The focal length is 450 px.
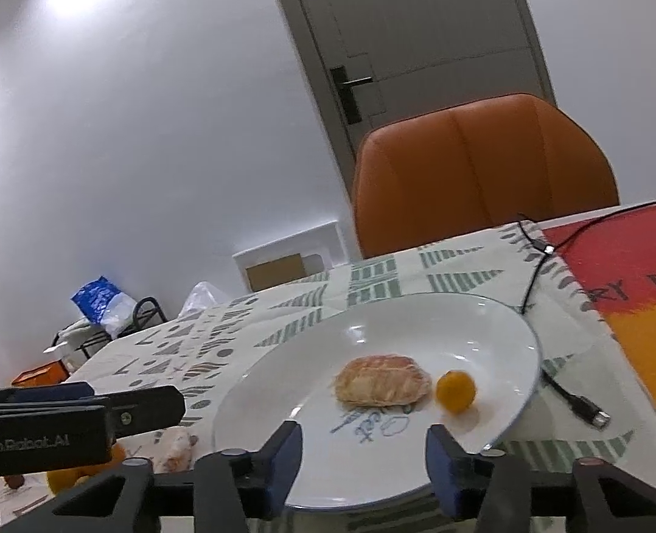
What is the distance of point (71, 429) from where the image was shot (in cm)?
13.3

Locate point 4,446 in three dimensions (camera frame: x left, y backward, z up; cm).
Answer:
(11.1, -11.5, -5.5)

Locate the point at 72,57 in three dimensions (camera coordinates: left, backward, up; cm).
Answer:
(118.9, -170.5, 100.1)

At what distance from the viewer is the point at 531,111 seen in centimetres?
75.1

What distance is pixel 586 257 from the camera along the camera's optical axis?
403mm

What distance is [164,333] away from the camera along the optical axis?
623 millimetres

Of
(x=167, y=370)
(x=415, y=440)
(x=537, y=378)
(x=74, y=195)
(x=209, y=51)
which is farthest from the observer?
(x=74, y=195)

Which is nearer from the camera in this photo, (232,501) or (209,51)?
(232,501)

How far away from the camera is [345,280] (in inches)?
21.29

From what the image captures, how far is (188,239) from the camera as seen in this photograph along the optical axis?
75.80 inches

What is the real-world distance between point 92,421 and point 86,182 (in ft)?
6.898

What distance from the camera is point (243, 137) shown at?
5.746 feet

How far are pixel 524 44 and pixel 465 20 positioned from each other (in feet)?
0.789

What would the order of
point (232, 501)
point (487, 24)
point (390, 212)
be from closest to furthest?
point (232, 501)
point (390, 212)
point (487, 24)

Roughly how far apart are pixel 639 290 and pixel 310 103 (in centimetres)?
154.2

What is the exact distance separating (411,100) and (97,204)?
1451 mm

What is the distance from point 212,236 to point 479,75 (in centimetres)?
125.7

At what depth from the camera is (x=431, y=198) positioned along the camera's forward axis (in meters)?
0.781

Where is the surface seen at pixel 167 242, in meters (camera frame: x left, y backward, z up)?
(0.718, -1.944, 0.120)

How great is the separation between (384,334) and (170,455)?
0.598 ft

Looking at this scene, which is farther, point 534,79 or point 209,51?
point 209,51

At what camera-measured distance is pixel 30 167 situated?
190.7 centimetres

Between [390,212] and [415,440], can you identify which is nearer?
[415,440]
